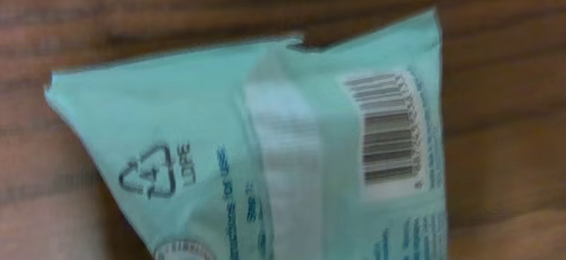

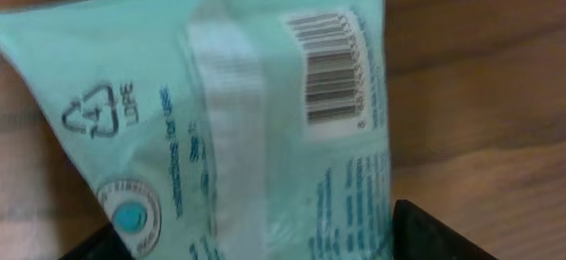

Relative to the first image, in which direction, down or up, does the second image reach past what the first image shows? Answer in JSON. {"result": "down"}
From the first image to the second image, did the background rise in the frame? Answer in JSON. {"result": "yes"}
